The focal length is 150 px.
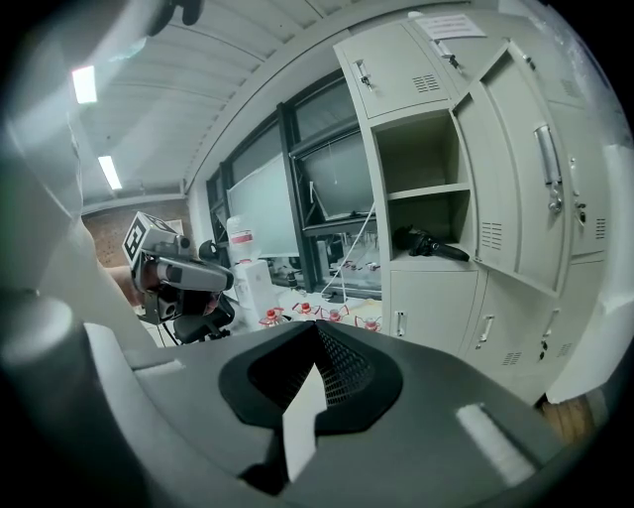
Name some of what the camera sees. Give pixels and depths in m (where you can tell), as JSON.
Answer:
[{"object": "shelf", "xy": [428, 189], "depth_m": 0.370}, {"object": "black folded umbrella", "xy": [434, 244], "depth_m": 0.380}, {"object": "locker", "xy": [391, 74]}]

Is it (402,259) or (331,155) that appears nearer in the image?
(402,259)

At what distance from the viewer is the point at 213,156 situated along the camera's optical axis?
220.9 centimetres

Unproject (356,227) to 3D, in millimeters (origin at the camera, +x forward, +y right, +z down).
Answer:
(1261, 333, -198)

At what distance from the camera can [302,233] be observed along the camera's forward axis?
5.011 ft

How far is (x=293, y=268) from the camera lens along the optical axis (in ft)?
6.206

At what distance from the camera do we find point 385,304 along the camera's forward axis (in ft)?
1.538

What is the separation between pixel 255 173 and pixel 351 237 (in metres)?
1.660

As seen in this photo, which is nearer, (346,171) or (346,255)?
(346,171)

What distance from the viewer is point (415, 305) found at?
412 mm

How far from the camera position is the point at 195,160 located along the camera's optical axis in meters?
2.302

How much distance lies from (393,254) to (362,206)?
0.922m

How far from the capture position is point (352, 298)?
133.6 cm

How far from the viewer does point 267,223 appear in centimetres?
196.5

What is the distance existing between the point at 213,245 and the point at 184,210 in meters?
3.260

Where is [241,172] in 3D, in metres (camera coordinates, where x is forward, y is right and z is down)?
(2.200, -1.286, -1.322)

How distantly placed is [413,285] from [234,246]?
4.607ft
